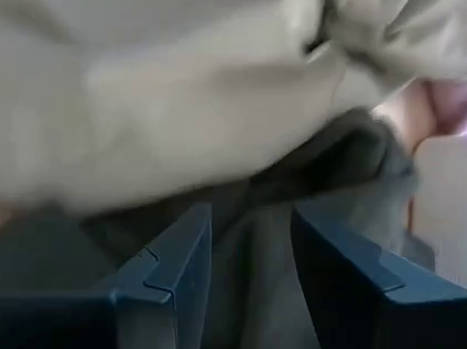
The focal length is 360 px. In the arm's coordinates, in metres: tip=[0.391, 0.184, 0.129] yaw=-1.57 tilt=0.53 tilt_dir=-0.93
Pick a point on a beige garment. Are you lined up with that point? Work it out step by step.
Beige garment: pixel (14, 89)
Going straight down, the gripper lands at: (140, 174)
Error right in the image ≈ -0.073 m
Error up in the image ≈ 0.053 m
Image right, in the arm's axes = (cos(yaw), sin(yaw)) = (cos(-1.57), sin(-1.57)) = (0.001, -1.000)
Image up, in the arm's axes = (-sin(yaw), cos(yaw)) = (1.000, 0.001)
Move = error right * image right + error up * image up = -0.073 * (0.001, -1.000) + 0.053 * (1.000, 0.001) = (0.053, 0.073) m
New position = tip + move = (0.391, 0.184) + (0.053, 0.073) = (0.444, 0.257) m
Distance to move = sqrt(0.053^2 + 0.073^2) = 0.090 m
Lined up (within 0.02 m)? 0.090 >= 0.02, so no
